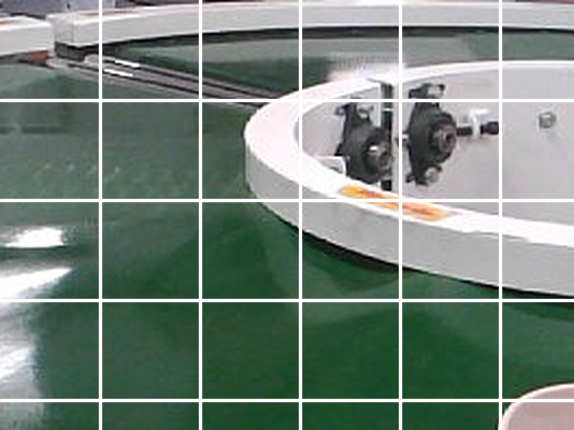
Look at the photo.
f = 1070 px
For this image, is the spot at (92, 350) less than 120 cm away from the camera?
yes
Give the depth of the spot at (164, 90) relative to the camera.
122.1 cm
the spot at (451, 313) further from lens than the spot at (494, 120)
no
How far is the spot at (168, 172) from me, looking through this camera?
89.1 cm
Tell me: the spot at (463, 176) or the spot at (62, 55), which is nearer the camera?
the spot at (463, 176)
